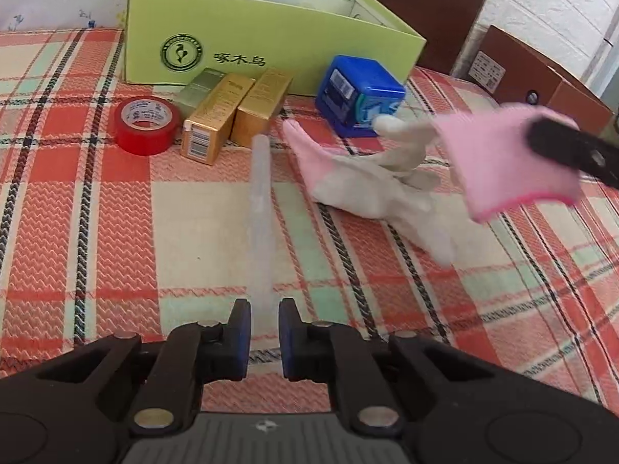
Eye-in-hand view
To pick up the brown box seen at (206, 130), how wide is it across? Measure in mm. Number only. 26
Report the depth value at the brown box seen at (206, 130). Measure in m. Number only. 0.237
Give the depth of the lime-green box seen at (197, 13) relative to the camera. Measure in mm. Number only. 259
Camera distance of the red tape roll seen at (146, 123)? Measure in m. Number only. 0.246
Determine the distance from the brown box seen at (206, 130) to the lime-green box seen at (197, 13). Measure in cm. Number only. 10.4
